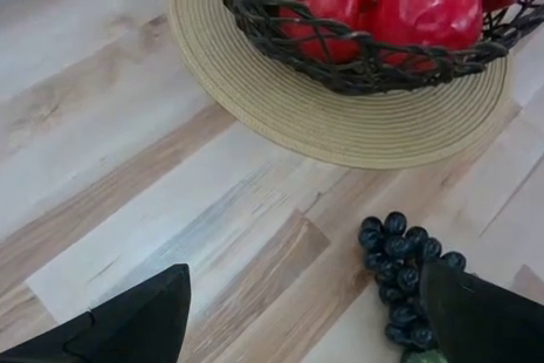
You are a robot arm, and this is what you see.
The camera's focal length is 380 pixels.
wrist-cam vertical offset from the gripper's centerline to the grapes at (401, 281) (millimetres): down by 83
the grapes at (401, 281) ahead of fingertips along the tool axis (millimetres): 144
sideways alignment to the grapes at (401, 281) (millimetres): right by 83
